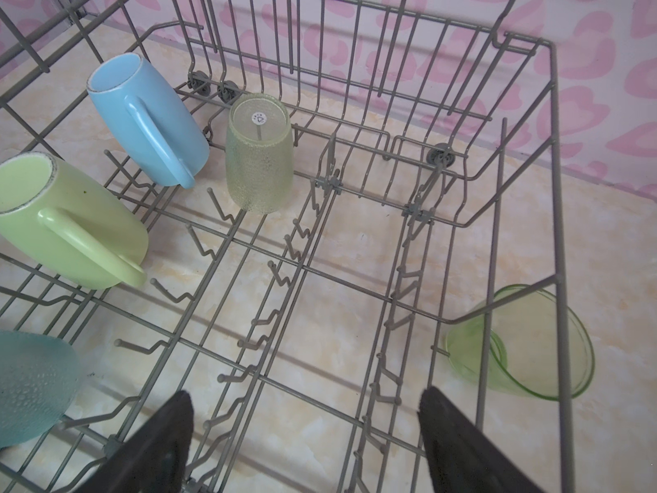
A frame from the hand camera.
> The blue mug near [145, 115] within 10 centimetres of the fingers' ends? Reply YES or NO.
NO.
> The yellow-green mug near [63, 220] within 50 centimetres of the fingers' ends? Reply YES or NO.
YES.
